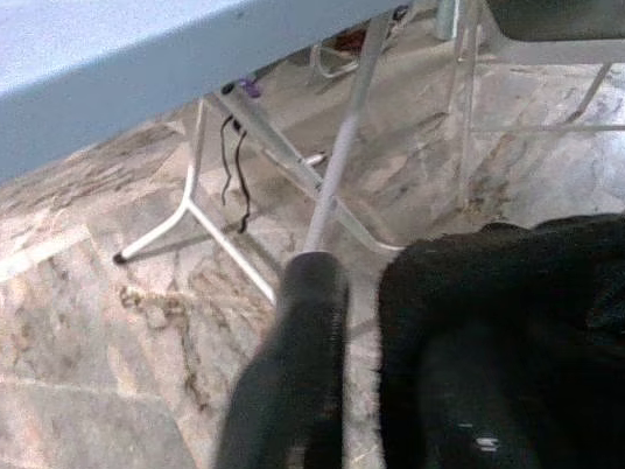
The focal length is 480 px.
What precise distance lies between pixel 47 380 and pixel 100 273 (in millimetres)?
258

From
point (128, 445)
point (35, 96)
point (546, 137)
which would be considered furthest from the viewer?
point (546, 137)

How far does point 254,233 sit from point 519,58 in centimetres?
66.9

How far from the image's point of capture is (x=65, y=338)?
3.233 feet

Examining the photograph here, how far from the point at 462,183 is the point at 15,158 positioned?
1.025 m

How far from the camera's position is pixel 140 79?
0.762ft

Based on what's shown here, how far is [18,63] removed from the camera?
0.220 meters

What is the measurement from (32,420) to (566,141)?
55.08 inches

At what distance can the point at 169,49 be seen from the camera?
9.16 inches

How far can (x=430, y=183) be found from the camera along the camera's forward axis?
1.194m

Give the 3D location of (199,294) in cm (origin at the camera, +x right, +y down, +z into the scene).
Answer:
(-24.1, 13.0, 102.9)

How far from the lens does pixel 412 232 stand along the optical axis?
1088 millimetres

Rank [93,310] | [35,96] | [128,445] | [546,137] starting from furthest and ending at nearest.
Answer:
[546,137], [93,310], [128,445], [35,96]

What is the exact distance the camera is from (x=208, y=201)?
4.030 ft

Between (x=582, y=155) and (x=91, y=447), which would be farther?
(x=582, y=155)

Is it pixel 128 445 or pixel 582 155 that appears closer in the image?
pixel 128 445

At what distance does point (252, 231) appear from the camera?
3.750 feet

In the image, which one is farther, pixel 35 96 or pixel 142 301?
pixel 142 301

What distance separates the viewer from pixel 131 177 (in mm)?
1318

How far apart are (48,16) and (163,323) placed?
0.806m

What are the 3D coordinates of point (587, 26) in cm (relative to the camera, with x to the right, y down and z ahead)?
(50.5, -38.3, 85.5)

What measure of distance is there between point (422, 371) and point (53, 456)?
0.971 metres

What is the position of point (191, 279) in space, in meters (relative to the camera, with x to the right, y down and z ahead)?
(-0.265, 0.100, 1.058)
